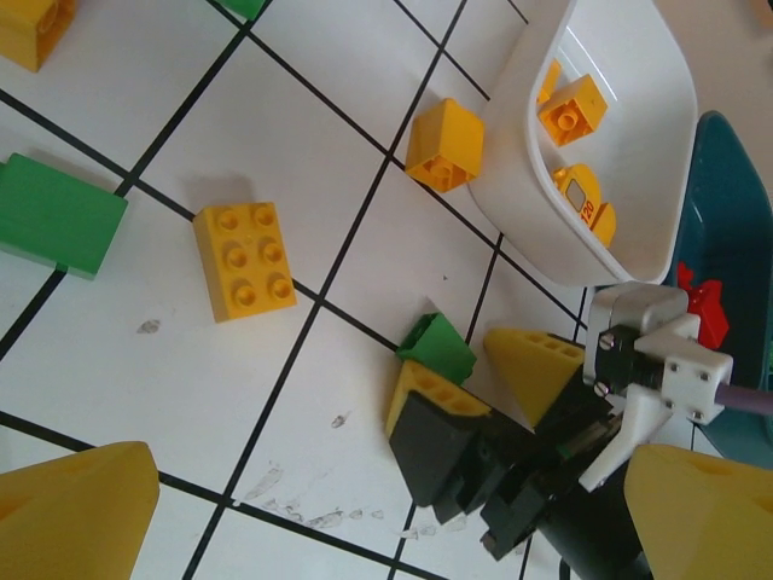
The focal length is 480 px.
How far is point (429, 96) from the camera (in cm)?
30.8
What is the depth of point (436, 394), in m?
0.23
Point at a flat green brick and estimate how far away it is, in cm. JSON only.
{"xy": [53, 215], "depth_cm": 16.8}
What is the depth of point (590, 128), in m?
0.36
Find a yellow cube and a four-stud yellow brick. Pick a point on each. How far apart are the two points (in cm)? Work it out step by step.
Yellow cube: pixel (445, 145), depth: about 26.5 cm
Four-stud yellow brick: pixel (245, 260), depth: about 19.9 cm
Gap across the image: about 11.4 cm
Depth gap = 26.5 - 19.9 = 6.6 cm
Total distance = sqrt(gap across the image^2 + depth gap^2) = sqrt(11.4^2 + 6.6^2) = 13.2 cm
